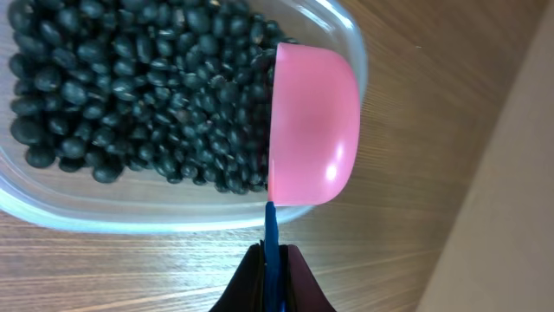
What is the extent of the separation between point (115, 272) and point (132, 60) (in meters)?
0.149

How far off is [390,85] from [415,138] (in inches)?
3.44

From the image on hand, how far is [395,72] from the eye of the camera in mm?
275

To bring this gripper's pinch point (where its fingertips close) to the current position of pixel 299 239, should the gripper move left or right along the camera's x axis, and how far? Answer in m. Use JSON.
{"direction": "right", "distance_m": 0.026}

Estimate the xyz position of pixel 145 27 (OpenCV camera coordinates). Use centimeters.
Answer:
(-5.4, -5.4, 11.7)

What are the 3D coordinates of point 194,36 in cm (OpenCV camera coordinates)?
(-3.6, -5.3, 12.6)

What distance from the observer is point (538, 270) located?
39.0cm

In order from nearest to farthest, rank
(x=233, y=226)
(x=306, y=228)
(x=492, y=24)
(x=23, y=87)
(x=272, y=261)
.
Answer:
(x=272, y=261)
(x=23, y=87)
(x=233, y=226)
(x=306, y=228)
(x=492, y=24)

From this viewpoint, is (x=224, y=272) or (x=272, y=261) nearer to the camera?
(x=272, y=261)

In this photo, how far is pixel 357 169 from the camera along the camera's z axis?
288 mm

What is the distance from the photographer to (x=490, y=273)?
0.432 meters

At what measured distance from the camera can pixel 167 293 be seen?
21.6cm

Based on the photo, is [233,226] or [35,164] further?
[233,226]

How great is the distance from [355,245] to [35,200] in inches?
12.23

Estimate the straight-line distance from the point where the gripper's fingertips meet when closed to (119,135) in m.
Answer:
0.083

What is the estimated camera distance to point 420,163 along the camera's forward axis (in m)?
0.351

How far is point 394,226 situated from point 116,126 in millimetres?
350

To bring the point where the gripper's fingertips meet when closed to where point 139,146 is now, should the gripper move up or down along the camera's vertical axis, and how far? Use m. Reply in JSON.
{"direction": "up", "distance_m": 0.039}

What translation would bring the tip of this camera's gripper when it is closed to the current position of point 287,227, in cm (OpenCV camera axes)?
(1.3, 3.2, 16.8)

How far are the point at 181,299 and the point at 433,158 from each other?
334mm

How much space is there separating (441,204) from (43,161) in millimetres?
466

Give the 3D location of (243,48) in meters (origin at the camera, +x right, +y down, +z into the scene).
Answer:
(-0.015, -0.051, 0.134)

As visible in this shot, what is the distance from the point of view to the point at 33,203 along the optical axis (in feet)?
0.302

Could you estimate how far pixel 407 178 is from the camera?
13.62 inches

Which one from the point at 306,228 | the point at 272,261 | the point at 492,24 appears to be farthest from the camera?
the point at 492,24

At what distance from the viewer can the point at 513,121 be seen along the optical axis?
429mm

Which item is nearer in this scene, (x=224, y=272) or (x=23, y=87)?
(x=23, y=87)
